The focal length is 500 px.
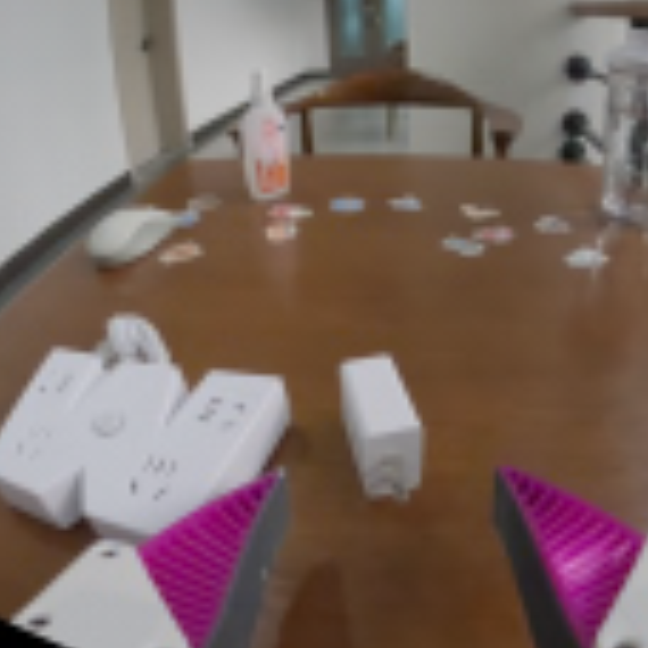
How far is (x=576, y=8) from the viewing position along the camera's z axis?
110.2 cm

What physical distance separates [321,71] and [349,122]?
2.83 m

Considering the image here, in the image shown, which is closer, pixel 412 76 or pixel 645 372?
pixel 645 372

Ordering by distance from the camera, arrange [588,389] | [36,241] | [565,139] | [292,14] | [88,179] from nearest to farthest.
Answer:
[588,389]
[565,139]
[36,241]
[88,179]
[292,14]

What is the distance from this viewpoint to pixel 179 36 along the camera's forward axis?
10.331 ft

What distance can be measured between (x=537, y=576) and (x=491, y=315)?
265 millimetres

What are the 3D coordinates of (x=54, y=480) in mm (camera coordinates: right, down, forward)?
(-129, 76, 201)

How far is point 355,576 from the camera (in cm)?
19.3

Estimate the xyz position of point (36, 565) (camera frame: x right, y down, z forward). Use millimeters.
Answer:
(-147, 123, 194)

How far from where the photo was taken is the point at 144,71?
10.189 feet

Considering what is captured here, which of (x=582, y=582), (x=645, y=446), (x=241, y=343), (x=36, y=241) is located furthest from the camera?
(x=36, y=241)

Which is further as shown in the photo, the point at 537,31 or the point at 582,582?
the point at 537,31

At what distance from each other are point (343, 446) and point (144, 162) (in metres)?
3.53

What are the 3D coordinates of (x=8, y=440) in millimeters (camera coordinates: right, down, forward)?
(-172, 66, 222)

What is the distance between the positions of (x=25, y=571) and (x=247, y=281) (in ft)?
0.95

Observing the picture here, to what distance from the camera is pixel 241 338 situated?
0.35 m

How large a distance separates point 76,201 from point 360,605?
278.5 centimetres

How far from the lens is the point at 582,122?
131.0cm

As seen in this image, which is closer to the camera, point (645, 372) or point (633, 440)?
point (633, 440)

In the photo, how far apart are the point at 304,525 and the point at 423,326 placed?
0.564ft

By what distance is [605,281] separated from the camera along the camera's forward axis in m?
0.36

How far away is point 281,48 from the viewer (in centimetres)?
537.0

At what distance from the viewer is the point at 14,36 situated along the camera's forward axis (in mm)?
1718
